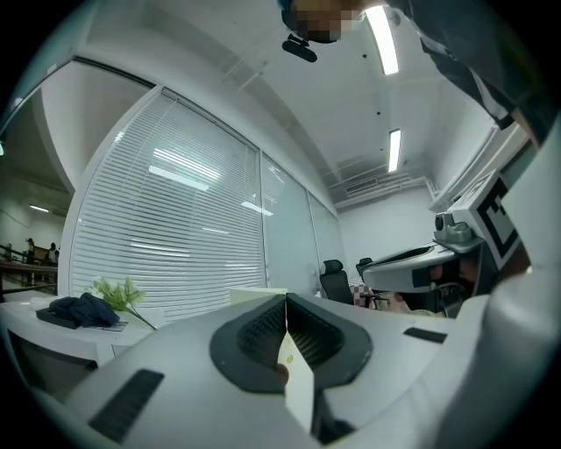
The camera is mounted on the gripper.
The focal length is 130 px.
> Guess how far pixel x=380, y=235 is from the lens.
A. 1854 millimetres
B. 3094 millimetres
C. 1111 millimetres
B. 3094 millimetres
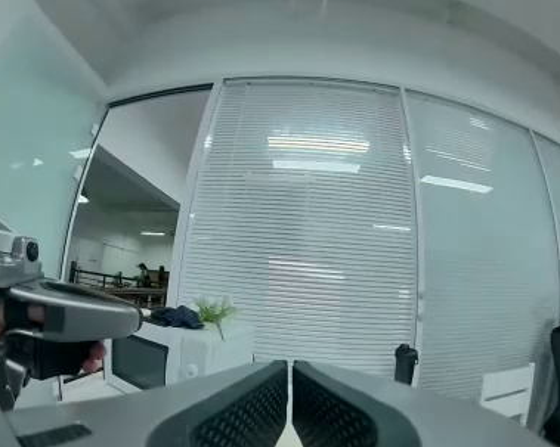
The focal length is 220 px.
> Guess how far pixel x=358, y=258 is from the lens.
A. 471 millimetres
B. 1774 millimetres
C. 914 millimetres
C. 914 millimetres
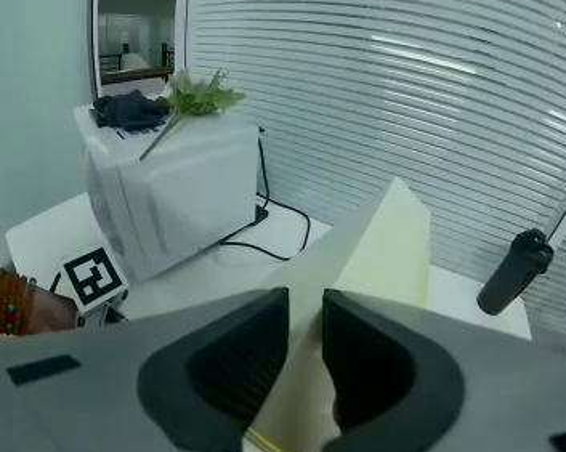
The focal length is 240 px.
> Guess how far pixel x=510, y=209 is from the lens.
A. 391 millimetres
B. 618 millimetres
A. 391 millimetres
